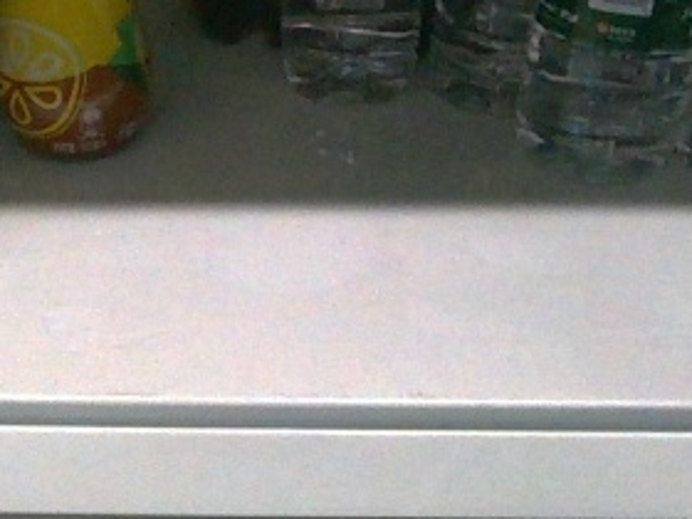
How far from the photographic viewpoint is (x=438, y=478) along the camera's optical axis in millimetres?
305

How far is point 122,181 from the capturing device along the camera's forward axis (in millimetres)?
398

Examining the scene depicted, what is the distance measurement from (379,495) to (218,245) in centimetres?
11.3

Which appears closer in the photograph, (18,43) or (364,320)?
(364,320)

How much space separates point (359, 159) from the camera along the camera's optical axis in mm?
430

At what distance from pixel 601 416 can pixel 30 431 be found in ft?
0.565

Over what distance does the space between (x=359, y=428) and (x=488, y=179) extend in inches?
6.10

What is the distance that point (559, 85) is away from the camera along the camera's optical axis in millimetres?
402

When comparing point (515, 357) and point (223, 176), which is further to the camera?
point (223, 176)

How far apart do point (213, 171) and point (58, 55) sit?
8.1 centimetres

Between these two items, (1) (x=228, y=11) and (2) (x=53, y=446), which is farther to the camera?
(1) (x=228, y=11)

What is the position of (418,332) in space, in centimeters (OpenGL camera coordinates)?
(2.4, -2.4, -33.4)

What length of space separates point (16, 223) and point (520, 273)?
18.9cm

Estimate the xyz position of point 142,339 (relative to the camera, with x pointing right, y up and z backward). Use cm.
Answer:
(-6.7, -2.6, -32.0)

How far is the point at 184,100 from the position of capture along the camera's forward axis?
0.462 m

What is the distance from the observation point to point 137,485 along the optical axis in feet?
0.965

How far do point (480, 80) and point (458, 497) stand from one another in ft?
0.728

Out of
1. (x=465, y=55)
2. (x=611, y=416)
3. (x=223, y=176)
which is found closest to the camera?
(x=611, y=416)

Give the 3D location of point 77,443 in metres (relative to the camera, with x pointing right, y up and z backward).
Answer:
(-0.079, -0.055, -0.288)

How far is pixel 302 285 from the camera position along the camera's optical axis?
35.1 centimetres

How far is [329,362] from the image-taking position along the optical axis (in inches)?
12.56

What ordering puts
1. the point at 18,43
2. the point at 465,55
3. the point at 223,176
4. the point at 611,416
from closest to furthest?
the point at 611,416, the point at 18,43, the point at 223,176, the point at 465,55

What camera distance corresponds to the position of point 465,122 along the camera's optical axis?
464mm
